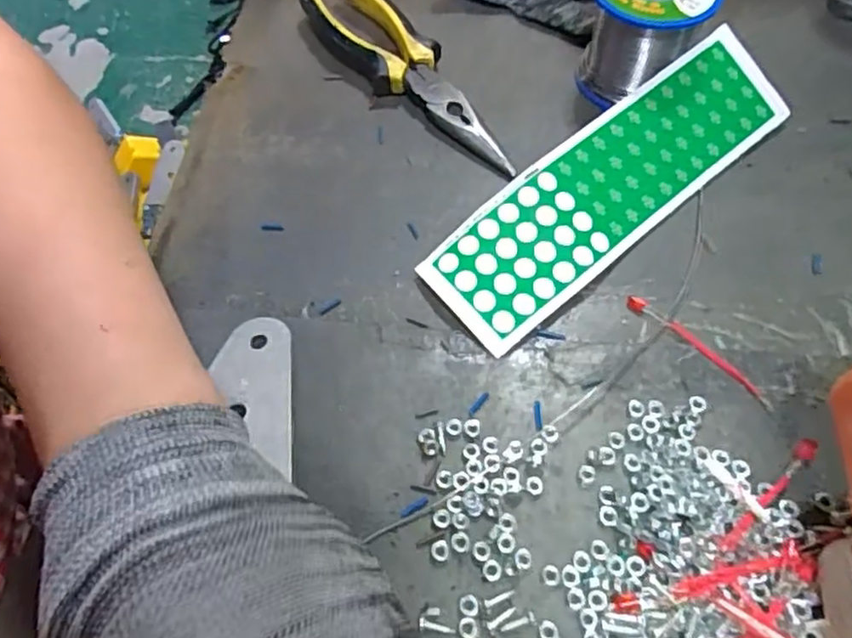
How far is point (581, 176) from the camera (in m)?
0.336
